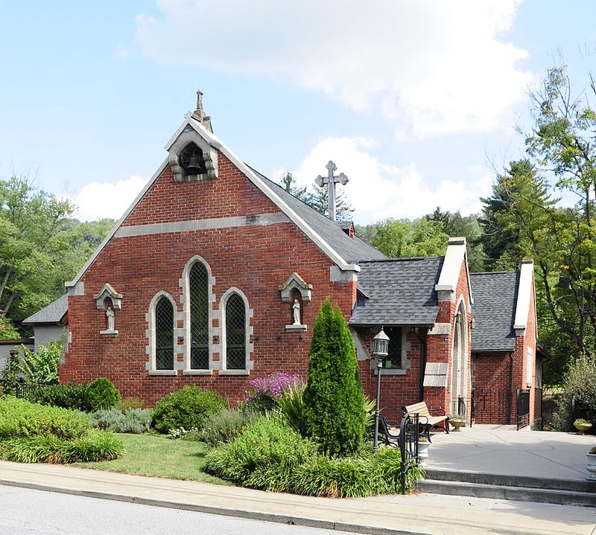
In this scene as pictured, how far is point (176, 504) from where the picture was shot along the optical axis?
11.1 metres

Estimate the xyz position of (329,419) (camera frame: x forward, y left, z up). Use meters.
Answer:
(13.61, -0.62, -2.96)

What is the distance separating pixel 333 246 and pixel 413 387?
5496mm

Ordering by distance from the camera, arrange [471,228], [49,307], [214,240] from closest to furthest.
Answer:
[214,240] < [49,307] < [471,228]

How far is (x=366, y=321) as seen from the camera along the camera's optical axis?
1853cm

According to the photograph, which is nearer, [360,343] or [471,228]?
[360,343]

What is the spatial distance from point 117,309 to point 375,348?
1001 cm

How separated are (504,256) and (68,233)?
33686 millimetres

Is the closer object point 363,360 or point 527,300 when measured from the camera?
point 363,360

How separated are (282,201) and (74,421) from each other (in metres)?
8.27

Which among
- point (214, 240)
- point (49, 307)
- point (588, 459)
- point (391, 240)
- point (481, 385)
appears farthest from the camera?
point (391, 240)

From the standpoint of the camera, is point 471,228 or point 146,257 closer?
point 146,257

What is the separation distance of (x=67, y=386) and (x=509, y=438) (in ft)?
42.1

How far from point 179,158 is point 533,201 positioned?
21396 millimetres

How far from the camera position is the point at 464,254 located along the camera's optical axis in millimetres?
20766

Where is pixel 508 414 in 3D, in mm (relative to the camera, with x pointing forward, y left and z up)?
(25141, -7574, -5308)

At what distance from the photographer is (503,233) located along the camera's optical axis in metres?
58.4

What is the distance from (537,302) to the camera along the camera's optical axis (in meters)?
37.9

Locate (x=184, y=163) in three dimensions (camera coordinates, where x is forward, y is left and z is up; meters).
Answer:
(21.45, 3.49, 3.20)

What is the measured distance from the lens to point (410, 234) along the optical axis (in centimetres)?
5150

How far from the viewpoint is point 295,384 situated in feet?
55.9

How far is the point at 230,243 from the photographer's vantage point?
20.6 meters

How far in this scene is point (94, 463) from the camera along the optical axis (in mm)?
14477
